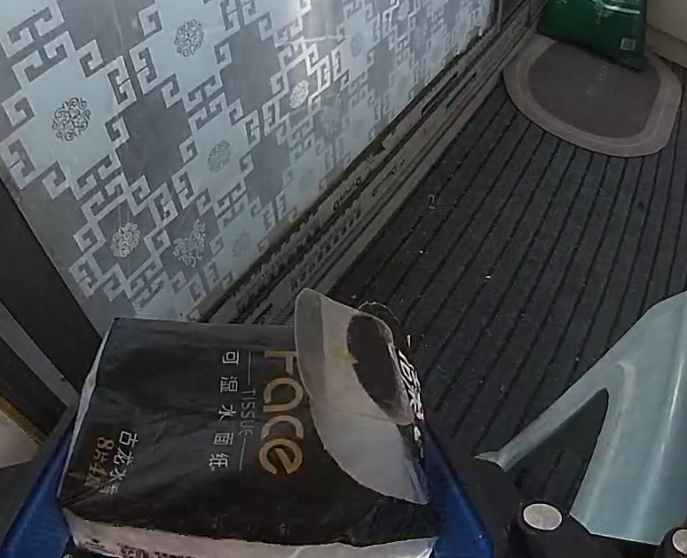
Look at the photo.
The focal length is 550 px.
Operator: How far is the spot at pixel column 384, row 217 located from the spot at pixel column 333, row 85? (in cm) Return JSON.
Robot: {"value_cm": 27.7}
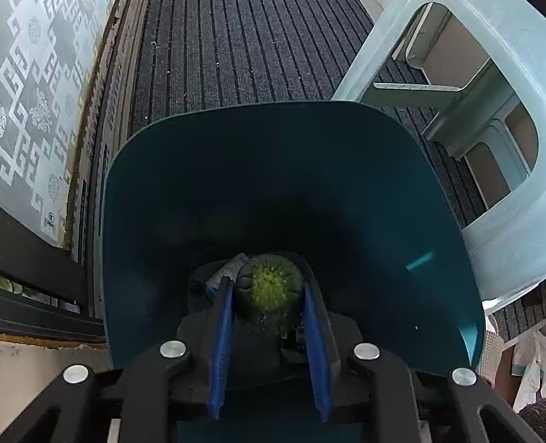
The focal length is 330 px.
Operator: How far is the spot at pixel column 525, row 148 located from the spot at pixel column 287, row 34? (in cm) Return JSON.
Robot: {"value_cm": 55.9}
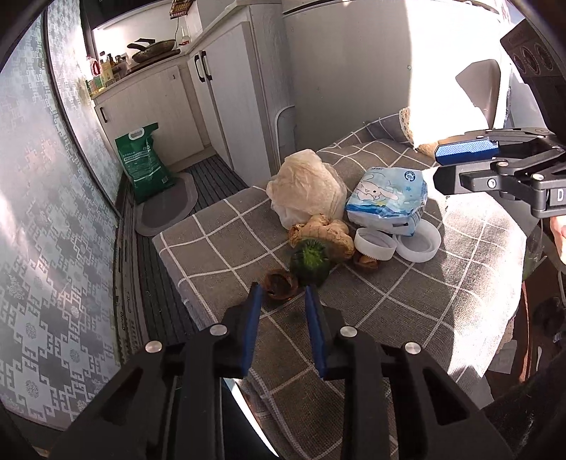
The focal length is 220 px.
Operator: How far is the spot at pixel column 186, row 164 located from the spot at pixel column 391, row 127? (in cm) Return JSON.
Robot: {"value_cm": 131.2}
